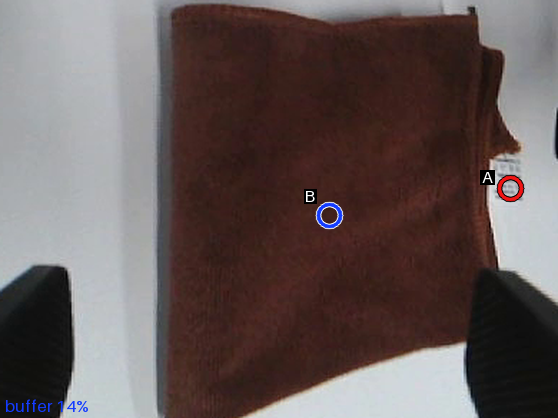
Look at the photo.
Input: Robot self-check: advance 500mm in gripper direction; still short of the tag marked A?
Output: Nope
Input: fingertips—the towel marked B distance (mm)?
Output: 161
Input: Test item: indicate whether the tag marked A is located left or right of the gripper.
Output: right
